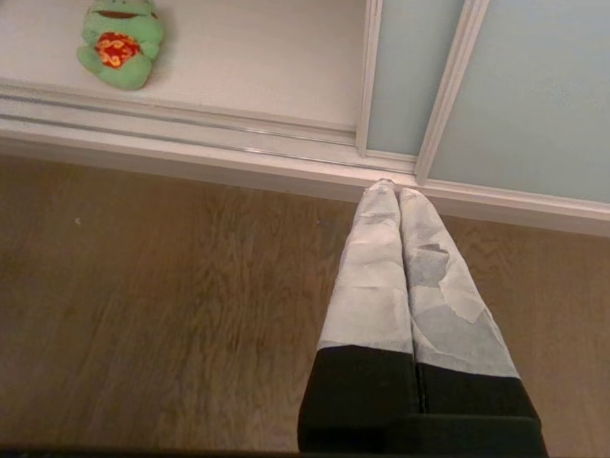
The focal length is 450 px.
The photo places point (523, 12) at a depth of 42 centimetres.
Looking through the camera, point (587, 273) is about 71 centimetres away.
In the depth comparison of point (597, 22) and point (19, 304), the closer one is point (597, 22).
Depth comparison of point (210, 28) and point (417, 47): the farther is point (210, 28).
